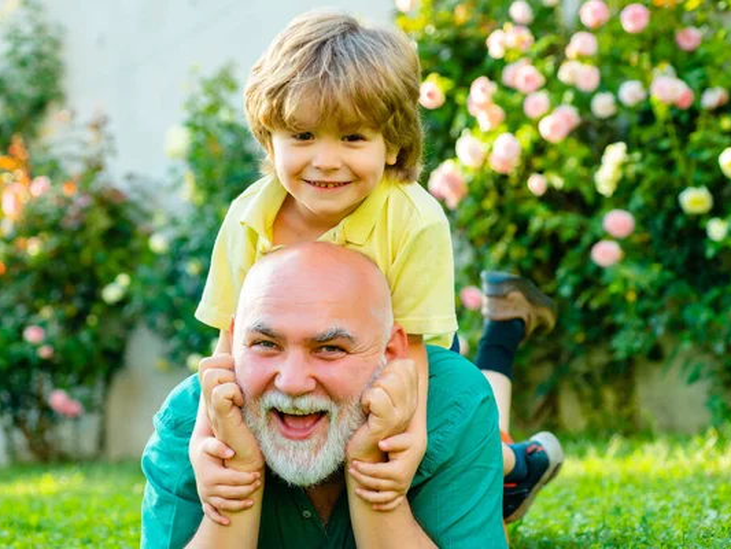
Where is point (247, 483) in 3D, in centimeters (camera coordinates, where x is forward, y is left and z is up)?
(252, 27, -47)

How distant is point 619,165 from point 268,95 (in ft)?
8.98

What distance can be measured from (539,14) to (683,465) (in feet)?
8.66

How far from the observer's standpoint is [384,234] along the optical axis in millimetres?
3078

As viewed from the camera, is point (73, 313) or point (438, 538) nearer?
point (438, 538)

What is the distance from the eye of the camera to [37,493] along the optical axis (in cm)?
536

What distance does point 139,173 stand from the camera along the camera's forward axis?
802cm

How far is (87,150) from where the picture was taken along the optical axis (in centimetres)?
807

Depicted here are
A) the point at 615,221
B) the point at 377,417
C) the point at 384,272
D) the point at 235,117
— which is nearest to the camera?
the point at 377,417

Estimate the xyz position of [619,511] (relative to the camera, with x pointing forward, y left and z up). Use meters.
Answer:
(3.59, -0.82, -0.76)

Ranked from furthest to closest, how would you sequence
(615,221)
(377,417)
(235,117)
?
(235,117)
(615,221)
(377,417)

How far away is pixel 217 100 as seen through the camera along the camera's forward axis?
7.26 m

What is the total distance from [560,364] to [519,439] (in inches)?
18.3

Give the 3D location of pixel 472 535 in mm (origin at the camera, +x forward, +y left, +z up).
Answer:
(2549, -244, -596)

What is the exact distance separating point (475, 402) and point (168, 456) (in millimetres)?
765

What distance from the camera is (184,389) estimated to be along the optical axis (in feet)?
9.47

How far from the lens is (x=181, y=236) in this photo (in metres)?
7.20

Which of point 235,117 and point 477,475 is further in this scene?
point 235,117

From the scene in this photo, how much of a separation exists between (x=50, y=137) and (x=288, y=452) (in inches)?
258

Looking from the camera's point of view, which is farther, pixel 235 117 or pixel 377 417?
pixel 235 117

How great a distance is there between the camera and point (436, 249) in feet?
10.1

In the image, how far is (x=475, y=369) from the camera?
112 inches

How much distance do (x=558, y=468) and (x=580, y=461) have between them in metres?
1.32
